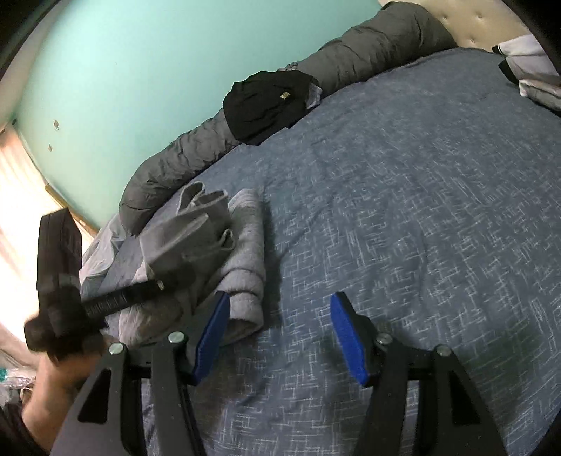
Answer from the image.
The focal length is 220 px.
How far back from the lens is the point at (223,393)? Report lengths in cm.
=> 17
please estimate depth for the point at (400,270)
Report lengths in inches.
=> 6
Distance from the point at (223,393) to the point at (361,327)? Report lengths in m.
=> 0.17
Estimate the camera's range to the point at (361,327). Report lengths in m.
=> 0.08
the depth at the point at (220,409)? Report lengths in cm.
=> 16
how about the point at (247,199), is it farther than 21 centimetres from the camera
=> Yep.
